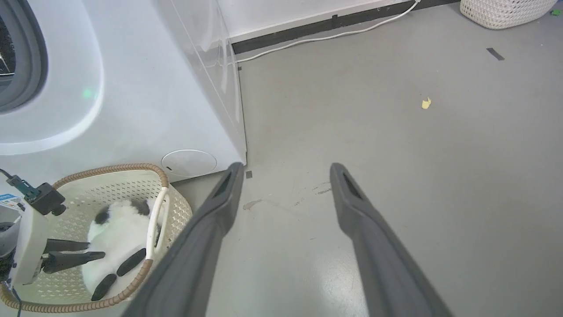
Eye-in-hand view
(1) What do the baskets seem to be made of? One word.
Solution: Plastic
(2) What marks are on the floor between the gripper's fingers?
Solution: There are some dark scuff marks on the floor.
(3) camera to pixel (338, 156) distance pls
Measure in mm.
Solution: 538
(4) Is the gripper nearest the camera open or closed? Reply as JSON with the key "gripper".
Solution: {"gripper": "open"}
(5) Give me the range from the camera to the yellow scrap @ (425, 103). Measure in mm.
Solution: 582
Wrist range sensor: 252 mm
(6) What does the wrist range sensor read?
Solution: 252 mm
